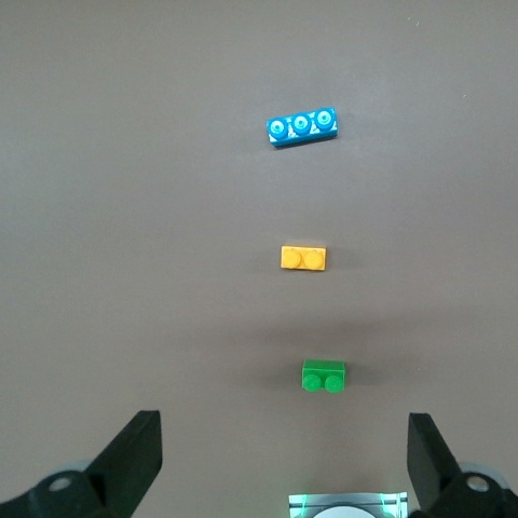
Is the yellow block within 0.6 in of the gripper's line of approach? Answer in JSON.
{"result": false}
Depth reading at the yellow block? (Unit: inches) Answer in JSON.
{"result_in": 23.4}
